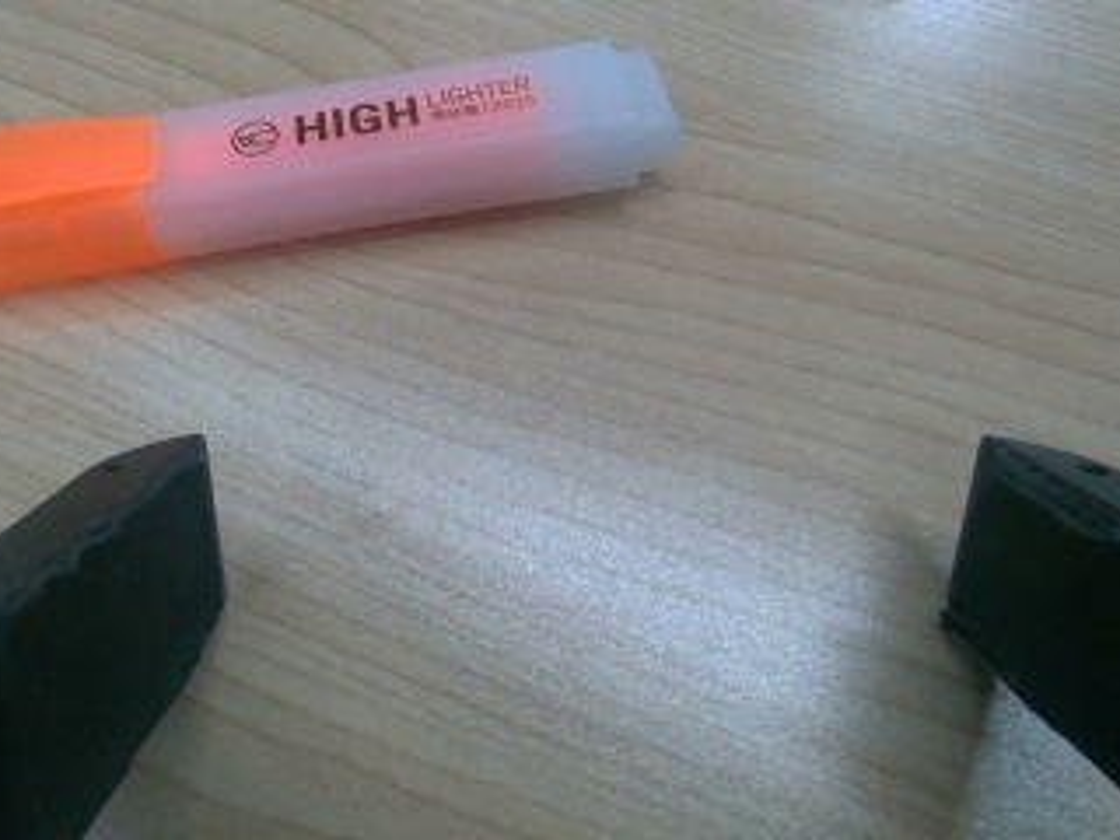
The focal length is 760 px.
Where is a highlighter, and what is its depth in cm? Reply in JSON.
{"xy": [50, 201], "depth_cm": 10.9}
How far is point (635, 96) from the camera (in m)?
0.12
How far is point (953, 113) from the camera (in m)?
0.14
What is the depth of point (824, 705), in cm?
9.2
